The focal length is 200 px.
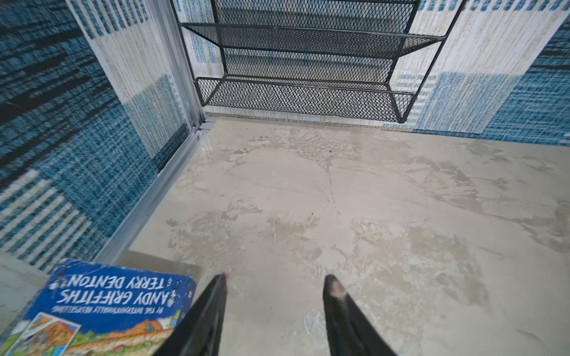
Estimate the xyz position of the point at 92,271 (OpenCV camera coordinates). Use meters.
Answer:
(-0.183, 0.095, 0.202)

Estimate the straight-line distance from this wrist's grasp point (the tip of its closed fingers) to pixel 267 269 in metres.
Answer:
0.15

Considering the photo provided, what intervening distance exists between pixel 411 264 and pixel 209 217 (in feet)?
0.87

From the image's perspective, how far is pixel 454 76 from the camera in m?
0.37

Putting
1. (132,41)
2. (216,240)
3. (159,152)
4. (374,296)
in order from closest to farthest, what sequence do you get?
(374,296) < (216,240) < (132,41) < (159,152)

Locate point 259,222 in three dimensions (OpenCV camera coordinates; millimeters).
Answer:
(-20, 66, 281)

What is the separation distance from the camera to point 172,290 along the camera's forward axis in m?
0.20

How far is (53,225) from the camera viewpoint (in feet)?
0.81

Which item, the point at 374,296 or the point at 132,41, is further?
the point at 132,41

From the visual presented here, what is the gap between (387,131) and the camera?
0.42 m

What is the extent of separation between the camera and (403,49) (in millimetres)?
328

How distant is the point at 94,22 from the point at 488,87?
0.65 m

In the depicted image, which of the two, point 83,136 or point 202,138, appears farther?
point 202,138

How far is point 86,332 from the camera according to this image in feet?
0.57

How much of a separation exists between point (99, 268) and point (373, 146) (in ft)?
1.43

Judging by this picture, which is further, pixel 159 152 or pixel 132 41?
pixel 159 152

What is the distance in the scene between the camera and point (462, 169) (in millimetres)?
338

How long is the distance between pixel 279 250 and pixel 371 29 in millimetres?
361

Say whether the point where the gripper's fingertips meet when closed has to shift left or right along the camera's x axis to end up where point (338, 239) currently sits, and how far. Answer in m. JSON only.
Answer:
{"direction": "right", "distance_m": 0.085}

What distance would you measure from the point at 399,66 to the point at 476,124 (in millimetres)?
208

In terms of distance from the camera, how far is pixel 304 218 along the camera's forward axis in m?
0.28

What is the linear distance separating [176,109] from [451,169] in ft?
1.81

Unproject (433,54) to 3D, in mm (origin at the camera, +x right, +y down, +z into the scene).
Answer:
(283, -194, 352)

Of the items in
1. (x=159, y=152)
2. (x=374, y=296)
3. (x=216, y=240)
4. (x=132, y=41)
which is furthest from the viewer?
(x=159, y=152)

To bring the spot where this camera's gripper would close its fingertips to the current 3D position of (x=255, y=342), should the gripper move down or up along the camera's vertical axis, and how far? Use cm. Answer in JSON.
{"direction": "down", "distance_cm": 10.3}

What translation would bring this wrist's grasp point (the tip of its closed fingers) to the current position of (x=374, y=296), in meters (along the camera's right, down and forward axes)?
(0.109, 0.075, 0.122)

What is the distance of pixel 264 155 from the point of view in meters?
0.38
